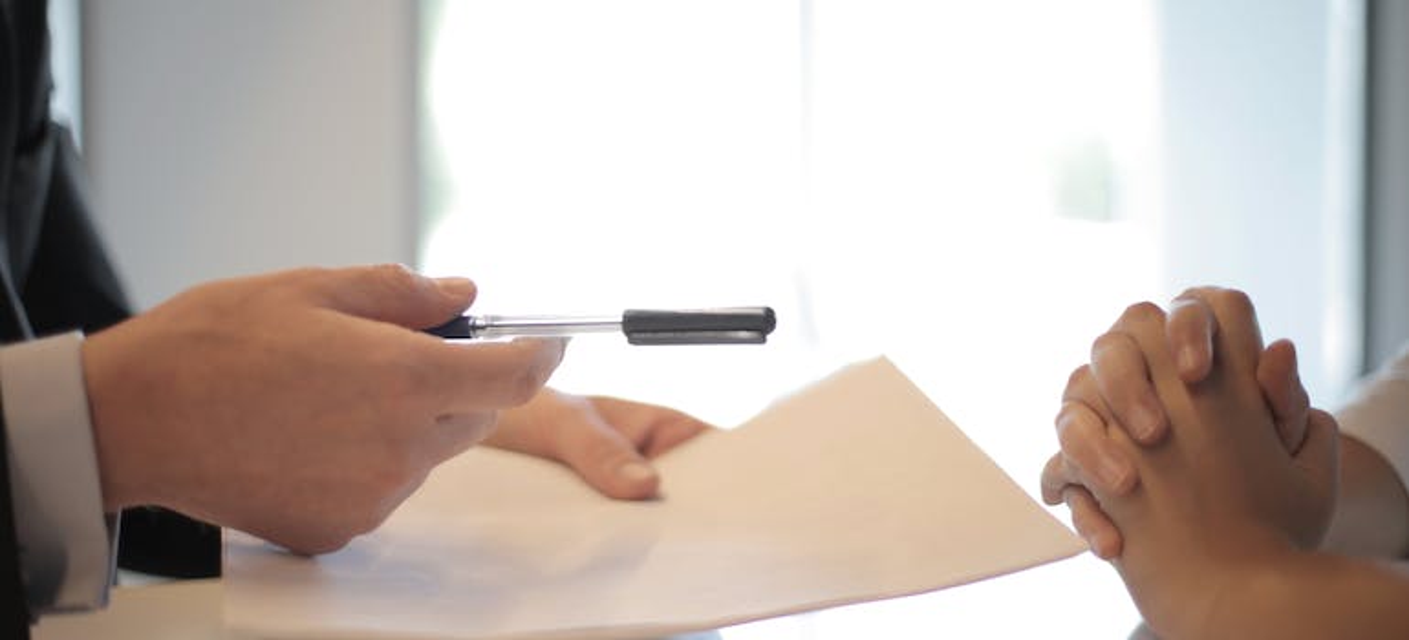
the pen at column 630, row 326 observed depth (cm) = 68.0
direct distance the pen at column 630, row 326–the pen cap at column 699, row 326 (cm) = 2.5
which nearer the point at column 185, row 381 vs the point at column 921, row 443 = point at column 185, row 381
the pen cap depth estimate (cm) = 68.2
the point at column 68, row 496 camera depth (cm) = 62.5
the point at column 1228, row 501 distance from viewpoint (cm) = 71.1
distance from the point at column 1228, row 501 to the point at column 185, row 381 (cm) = 38.3
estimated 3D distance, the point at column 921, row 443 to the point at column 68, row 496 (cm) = 32.0
